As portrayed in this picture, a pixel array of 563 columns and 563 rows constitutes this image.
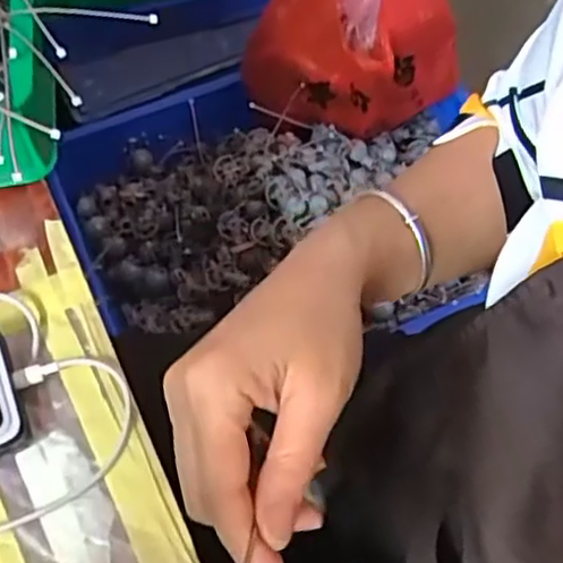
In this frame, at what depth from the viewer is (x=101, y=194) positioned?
113.3 centimetres

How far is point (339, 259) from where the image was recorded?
32.5 centimetres

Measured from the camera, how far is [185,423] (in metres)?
0.29

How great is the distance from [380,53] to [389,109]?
0.11 m

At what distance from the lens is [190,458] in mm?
292

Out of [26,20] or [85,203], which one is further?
[85,203]

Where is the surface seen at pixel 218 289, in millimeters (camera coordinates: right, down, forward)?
(-76, 9, 911)

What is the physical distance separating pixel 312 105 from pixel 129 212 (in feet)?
0.96

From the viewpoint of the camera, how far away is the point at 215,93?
3.752 ft

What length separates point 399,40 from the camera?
977mm

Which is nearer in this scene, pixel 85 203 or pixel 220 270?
pixel 220 270

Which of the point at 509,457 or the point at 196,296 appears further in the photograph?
the point at 196,296

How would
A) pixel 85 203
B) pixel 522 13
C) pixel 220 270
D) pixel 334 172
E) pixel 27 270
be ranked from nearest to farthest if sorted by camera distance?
pixel 27 270 < pixel 220 270 < pixel 334 172 < pixel 85 203 < pixel 522 13

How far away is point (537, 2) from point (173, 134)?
1.38 metres

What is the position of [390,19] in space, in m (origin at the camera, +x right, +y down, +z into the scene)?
(0.141, -0.339, 0.958)

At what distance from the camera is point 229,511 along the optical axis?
0.918ft

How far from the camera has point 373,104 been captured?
3.253 feet

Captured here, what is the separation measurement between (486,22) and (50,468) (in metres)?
1.88

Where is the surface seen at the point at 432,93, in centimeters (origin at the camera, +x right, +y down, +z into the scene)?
(21.9, -27.4, 108.0)

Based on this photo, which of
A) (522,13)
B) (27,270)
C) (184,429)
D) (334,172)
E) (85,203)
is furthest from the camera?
(522,13)

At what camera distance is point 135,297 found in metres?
1.02

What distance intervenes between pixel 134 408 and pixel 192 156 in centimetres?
75.5

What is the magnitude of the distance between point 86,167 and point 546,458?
949 mm
